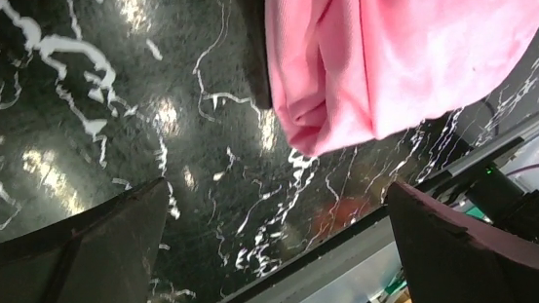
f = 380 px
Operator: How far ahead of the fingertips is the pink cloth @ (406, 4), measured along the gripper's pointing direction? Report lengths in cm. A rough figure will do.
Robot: 4 cm
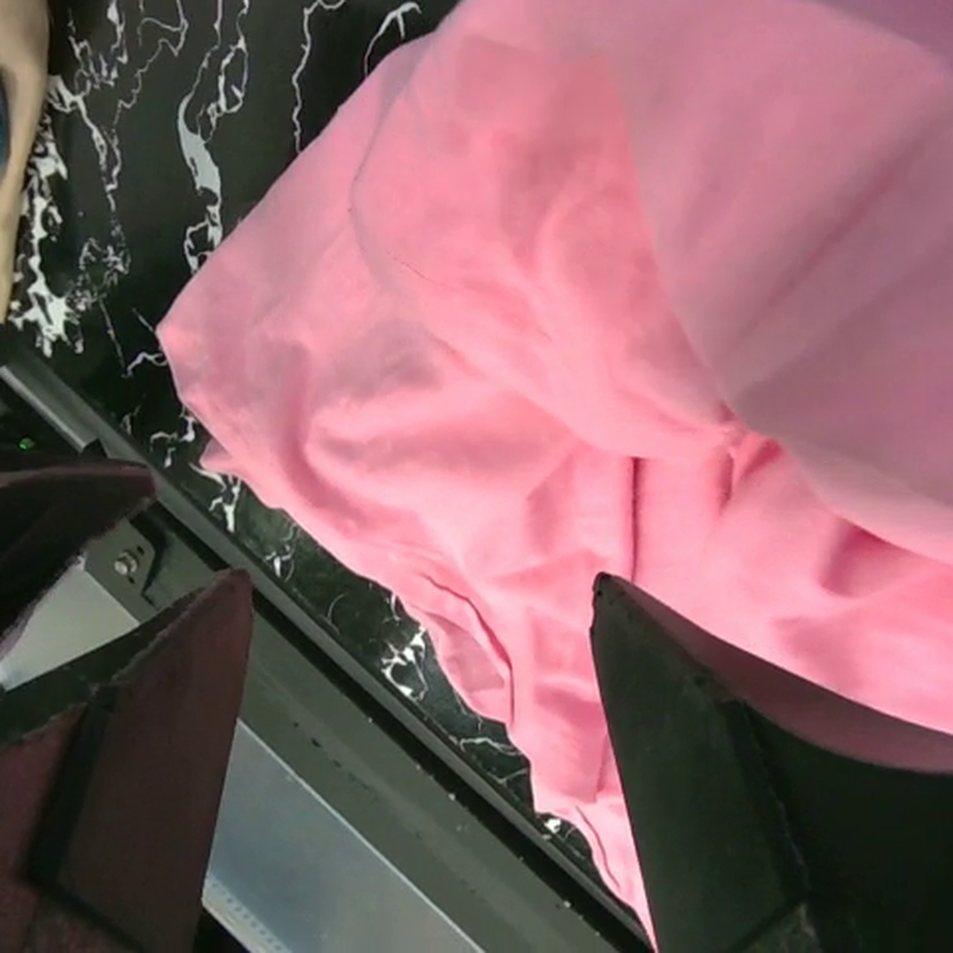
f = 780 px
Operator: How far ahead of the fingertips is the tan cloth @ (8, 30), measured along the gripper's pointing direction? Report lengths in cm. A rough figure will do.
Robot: 23 cm
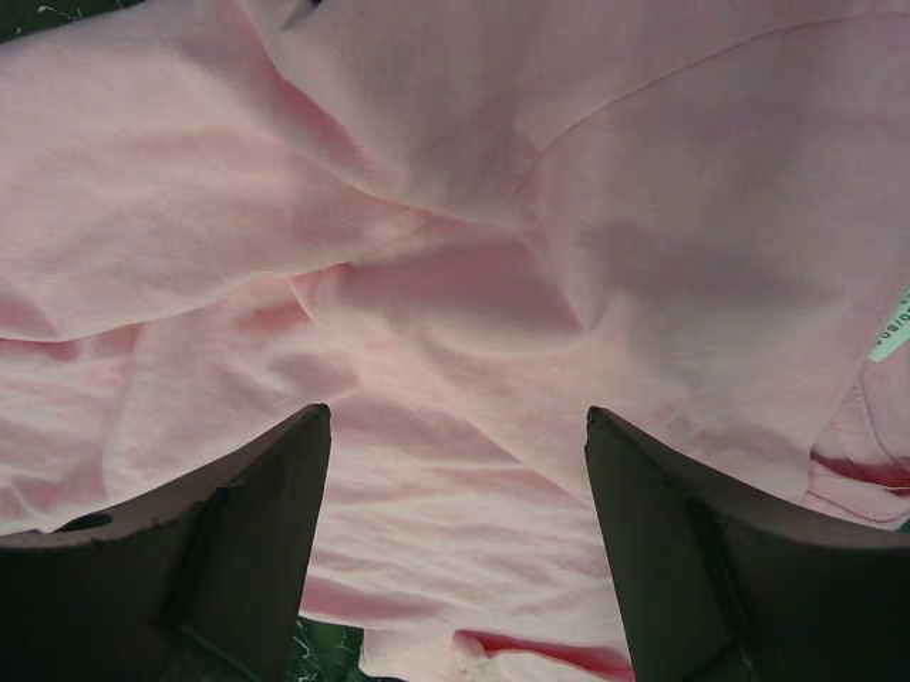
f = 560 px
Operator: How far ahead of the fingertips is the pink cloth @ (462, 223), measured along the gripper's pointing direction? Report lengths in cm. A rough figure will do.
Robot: 6 cm
